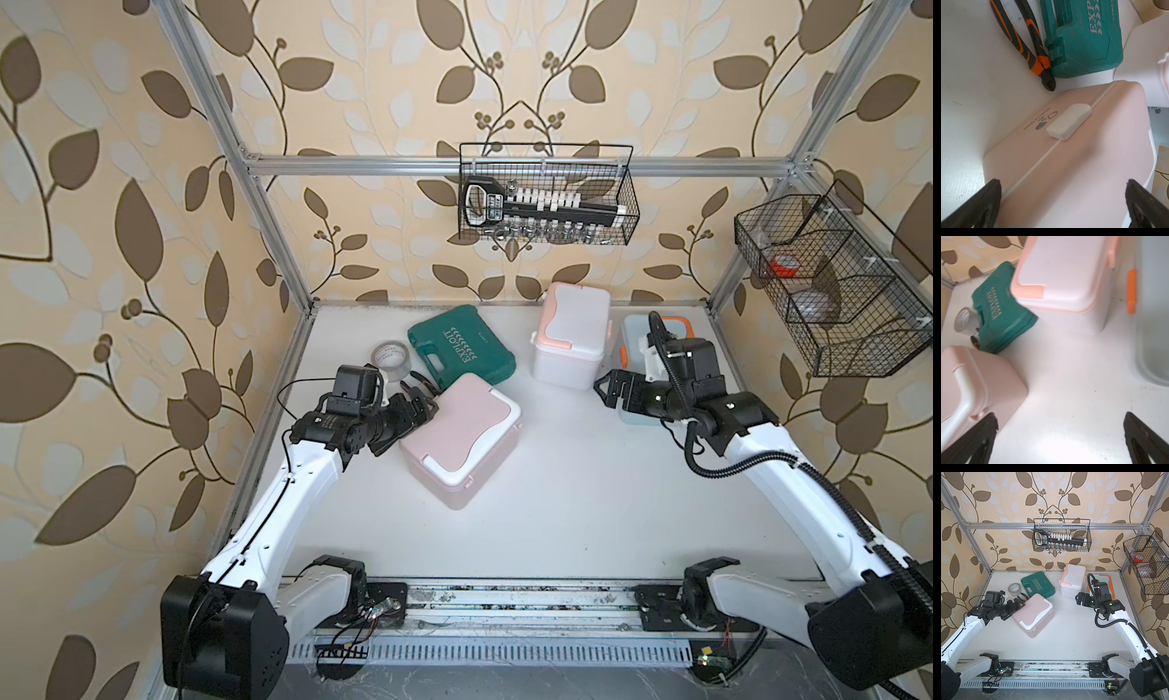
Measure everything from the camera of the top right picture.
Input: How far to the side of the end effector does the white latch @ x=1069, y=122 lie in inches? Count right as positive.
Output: 0.2
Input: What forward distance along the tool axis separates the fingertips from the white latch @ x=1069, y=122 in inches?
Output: 1.7
